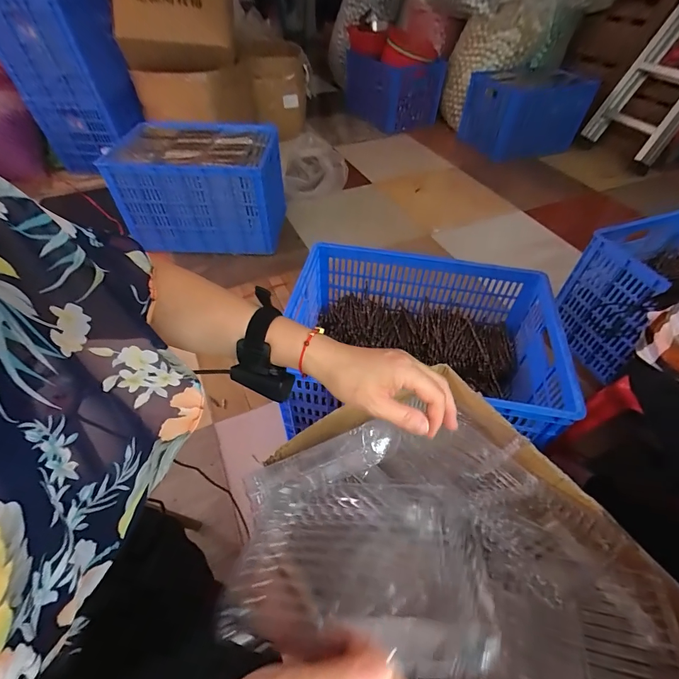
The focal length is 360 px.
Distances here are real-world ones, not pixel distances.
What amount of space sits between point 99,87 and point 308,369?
2.210m

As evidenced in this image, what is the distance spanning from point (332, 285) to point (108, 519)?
2.942ft

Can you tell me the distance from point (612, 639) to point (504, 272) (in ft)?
2.607

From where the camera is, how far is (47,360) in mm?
230

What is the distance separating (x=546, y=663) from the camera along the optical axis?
40.2 centimetres

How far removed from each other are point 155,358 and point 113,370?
0.117ft

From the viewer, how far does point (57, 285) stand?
0.245 meters

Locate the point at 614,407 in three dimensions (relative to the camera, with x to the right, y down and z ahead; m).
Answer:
(0.605, 0.149, 0.790)

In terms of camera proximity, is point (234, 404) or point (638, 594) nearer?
point (638, 594)

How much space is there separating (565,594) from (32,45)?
2606 millimetres

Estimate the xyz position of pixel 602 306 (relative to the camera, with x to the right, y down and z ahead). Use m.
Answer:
(0.825, -0.104, 1.128)

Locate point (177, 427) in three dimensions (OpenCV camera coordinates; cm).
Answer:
(-16.8, 9.2, 37.3)

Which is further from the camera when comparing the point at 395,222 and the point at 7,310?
the point at 395,222

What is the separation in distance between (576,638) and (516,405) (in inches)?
14.72

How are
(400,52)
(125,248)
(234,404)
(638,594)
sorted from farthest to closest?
(400,52)
(234,404)
(638,594)
(125,248)

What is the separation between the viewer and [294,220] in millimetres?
1823

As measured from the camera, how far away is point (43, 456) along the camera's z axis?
23.9 cm

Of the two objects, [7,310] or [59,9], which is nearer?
[7,310]

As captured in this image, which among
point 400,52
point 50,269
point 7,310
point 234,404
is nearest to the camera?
point 7,310

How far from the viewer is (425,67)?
7.136 ft

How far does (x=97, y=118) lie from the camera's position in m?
1.823

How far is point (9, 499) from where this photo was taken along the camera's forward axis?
0.197m

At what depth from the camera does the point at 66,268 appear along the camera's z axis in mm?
249
